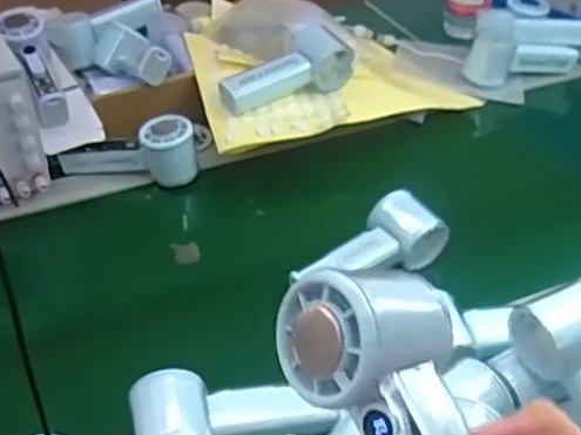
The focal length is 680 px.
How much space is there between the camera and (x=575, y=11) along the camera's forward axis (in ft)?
3.470

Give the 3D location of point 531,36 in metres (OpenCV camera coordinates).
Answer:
(0.332, -0.250, 0.972)

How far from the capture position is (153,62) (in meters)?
0.764

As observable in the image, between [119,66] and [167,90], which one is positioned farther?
[119,66]

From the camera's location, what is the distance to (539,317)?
474mm

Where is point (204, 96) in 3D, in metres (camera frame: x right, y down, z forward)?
(-0.098, -0.137, 0.773)

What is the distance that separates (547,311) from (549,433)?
219 mm

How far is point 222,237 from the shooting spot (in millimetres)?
809

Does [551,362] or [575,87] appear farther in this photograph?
[575,87]

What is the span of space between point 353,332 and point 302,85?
53.7 centimetres

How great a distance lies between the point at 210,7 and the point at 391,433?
33.21 inches

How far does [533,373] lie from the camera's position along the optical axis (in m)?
0.496

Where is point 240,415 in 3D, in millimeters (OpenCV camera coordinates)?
(-36, 141, 481)

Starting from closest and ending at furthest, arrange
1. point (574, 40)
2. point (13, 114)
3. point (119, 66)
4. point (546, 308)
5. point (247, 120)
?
point (546, 308), point (13, 114), point (247, 120), point (119, 66), point (574, 40)

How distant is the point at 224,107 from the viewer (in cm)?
75.9

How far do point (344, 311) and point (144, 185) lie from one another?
20.40 inches

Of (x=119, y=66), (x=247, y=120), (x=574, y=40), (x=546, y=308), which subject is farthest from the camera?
(x=574, y=40)

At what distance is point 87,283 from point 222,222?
173 mm

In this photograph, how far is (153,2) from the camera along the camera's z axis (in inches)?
36.08

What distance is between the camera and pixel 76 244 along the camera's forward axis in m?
0.772

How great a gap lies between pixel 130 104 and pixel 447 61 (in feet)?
1.622

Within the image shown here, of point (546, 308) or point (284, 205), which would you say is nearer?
point (546, 308)

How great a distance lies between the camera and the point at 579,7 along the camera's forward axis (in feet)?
3.449
